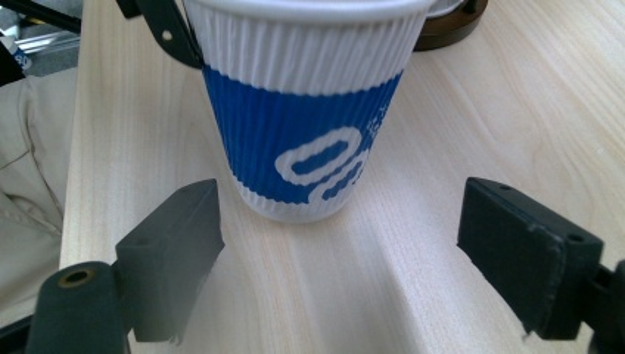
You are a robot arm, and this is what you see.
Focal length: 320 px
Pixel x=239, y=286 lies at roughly 6 in from the camera.
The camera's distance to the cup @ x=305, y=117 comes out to 4 in.
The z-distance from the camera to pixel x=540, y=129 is 7 in.
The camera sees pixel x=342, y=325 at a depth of 5 in.
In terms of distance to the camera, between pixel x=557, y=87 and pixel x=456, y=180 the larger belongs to pixel x=557, y=87.
